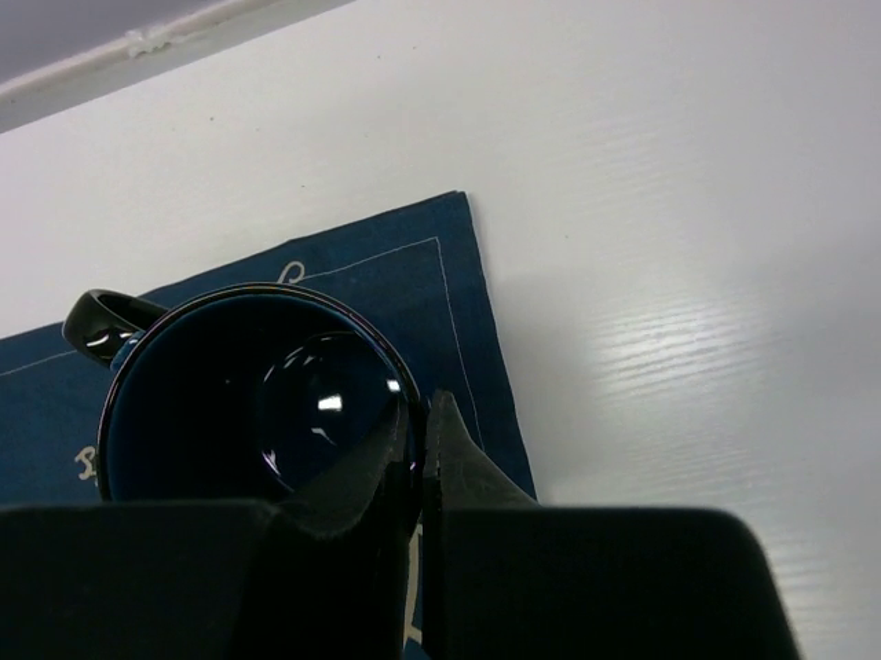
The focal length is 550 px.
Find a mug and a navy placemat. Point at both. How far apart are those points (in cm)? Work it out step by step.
Mug: pixel (249, 385), depth ≈ 18.5 cm
Navy placemat: pixel (405, 264), depth ≈ 26.4 cm
Gap in the image plane ≈ 7.0 cm
Depth gap = 26.4 - 18.5 = 7.9 cm
Distance = √(gap in the image plane² + depth gap²) = √(7.0² + 7.9²) = 10.6 cm
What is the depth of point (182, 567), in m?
0.03
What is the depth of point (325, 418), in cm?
19.1
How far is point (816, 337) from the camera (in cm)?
22.3
